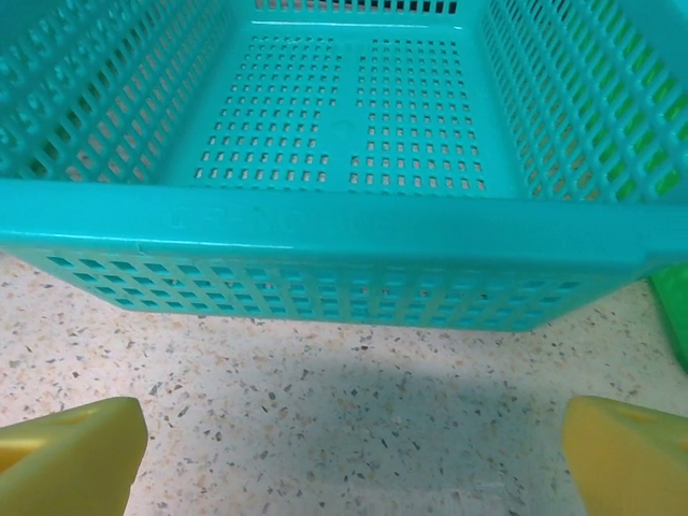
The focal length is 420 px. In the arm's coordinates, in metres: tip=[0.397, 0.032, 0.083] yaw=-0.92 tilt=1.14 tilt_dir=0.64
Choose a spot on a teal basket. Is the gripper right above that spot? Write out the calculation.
Teal basket: at (445, 163)
Spot straight below the gripper: (344, 487)
Gap right in the picture ≈ 0.059 m
Gap up in the picture ≈ 0.172 m
Picture right, in the arm's axes = (cos(yaw), sin(yaw)) = (cos(-0.92), sin(-0.92)) = (0.606, -0.796)
Picture up, in the arm's axes = (-sin(yaw), cos(yaw)) = (0.796, 0.606)
Move = gap right × picture right + gap up × picture up = 0.059 × (0.606, -0.796) + 0.172 × (0.796, 0.606) = (0.173, 0.057) m
Target = tip + move = (0.397, 0.032) + (0.173, 0.057) = (0.570, 0.089) m
Distance to move = √(0.173² + 0.057²) = 0.182 m
Lined up (within 0.02 m)? 0.182 ≥ 0.02, so no
